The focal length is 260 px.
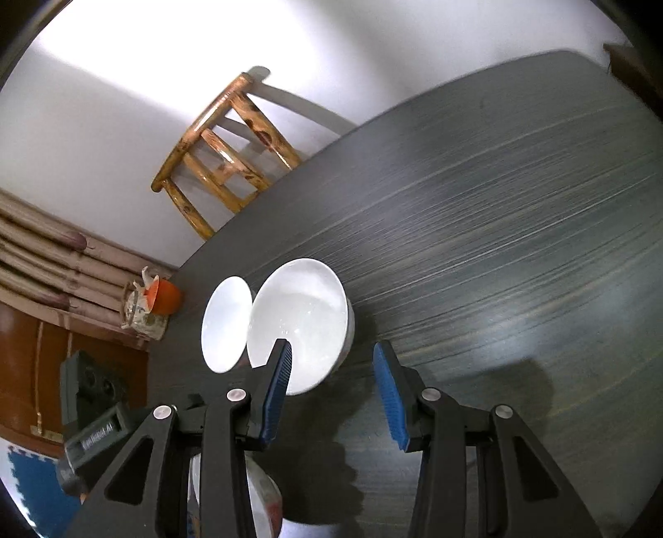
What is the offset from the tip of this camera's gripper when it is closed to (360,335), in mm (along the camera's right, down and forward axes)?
(26, 10, 89)

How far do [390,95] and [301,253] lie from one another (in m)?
0.373

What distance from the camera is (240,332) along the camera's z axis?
287 millimetres

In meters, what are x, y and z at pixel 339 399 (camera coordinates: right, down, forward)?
(0.010, 0.102, 0.209)

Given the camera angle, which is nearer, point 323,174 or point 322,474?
point 322,474

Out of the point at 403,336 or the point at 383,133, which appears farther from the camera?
the point at 383,133

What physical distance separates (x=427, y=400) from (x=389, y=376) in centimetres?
2.0

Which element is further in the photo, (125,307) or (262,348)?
(125,307)

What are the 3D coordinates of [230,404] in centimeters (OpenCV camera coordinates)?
(-3.1, 3.9, 7.2)

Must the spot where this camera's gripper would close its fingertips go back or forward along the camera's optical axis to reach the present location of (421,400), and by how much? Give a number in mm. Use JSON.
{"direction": "back", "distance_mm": 49}

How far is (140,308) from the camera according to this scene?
47.4 centimetres

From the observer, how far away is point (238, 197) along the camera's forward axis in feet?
1.853

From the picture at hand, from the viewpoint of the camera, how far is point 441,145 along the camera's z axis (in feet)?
0.733

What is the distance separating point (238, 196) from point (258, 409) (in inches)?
22.81

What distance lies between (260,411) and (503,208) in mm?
214

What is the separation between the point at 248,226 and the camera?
15.67 inches

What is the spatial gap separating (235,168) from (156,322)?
38.4 cm

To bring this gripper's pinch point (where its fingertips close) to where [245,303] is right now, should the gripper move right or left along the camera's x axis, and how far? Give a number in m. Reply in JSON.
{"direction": "left", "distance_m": 0.094}

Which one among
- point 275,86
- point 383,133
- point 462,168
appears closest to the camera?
point 462,168

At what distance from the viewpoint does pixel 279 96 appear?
398 millimetres

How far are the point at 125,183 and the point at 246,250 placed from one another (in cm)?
52.2

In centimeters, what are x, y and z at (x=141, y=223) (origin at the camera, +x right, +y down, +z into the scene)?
(-62.2, -19.3, 69.1)

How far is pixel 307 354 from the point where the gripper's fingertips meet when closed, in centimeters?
8.0

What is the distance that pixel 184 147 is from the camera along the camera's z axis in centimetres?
43.8

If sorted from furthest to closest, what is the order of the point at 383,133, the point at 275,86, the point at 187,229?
the point at 187,229, the point at 275,86, the point at 383,133

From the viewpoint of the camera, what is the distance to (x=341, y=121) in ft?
1.508

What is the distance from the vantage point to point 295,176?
36.2cm
